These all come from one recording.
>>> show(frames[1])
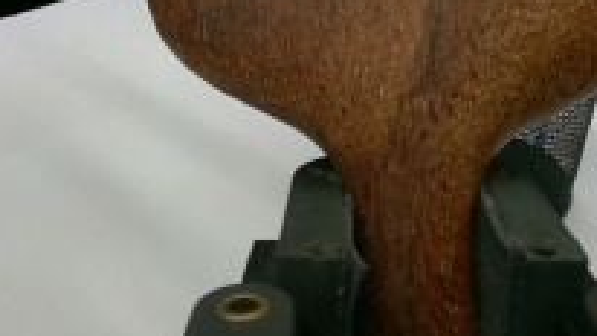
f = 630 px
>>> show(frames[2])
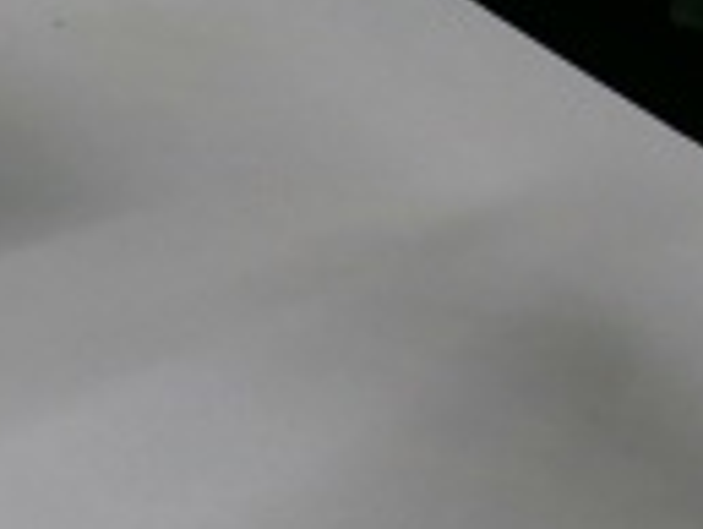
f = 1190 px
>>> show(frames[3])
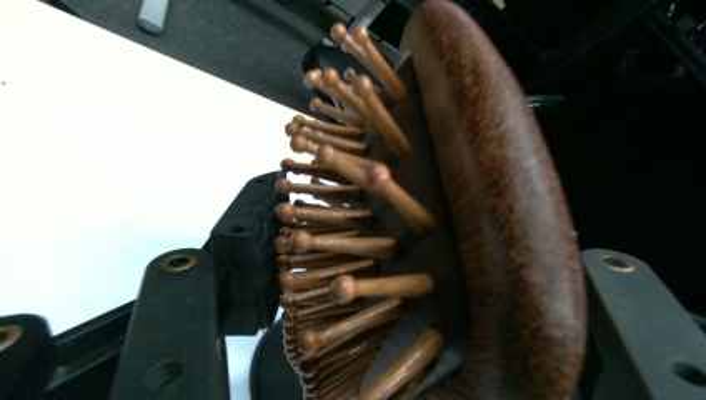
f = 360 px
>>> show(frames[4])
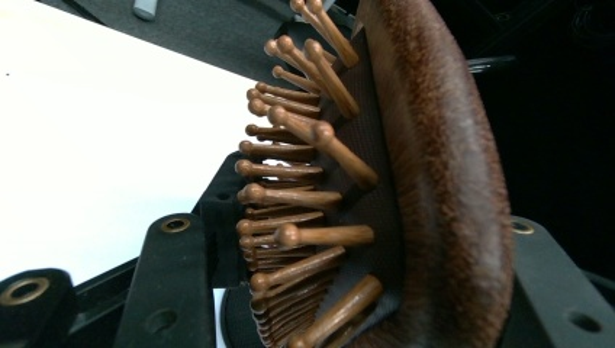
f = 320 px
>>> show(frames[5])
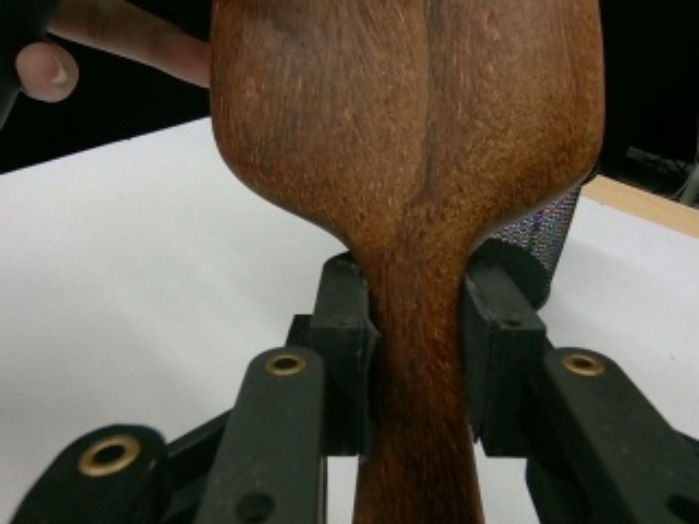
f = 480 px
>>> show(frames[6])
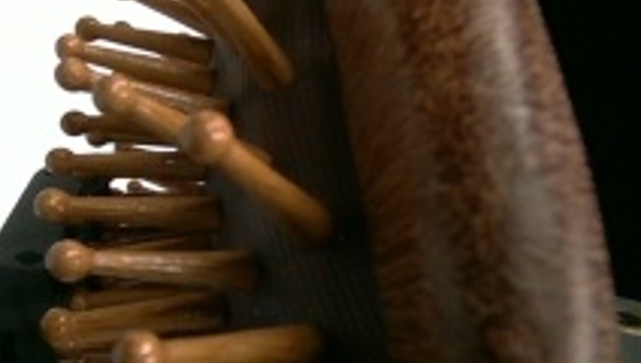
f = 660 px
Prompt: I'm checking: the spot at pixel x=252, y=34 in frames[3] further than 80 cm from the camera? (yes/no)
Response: yes

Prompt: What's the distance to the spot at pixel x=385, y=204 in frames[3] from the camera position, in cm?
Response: 8.2 cm

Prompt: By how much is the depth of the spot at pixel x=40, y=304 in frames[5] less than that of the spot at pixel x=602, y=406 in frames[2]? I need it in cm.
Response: 7.2 cm

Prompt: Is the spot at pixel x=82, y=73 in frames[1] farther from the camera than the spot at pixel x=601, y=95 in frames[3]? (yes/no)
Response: no

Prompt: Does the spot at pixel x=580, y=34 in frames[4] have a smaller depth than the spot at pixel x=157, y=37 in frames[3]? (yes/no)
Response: yes

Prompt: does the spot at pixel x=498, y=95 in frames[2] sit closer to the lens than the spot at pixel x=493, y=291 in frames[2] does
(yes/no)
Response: no

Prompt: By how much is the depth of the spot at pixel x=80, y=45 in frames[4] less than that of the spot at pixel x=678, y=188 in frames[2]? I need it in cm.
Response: 31.0 cm

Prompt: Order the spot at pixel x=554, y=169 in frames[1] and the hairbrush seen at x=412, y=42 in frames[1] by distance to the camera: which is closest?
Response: the hairbrush seen at x=412, y=42 in frames[1]

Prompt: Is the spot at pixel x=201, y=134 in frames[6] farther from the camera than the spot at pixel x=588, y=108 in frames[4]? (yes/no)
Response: no

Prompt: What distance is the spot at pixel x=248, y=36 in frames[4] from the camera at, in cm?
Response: 149.4 cm

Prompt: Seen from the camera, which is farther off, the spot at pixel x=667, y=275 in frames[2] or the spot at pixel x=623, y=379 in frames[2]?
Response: the spot at pixel x=667, y=275 in frames[2]

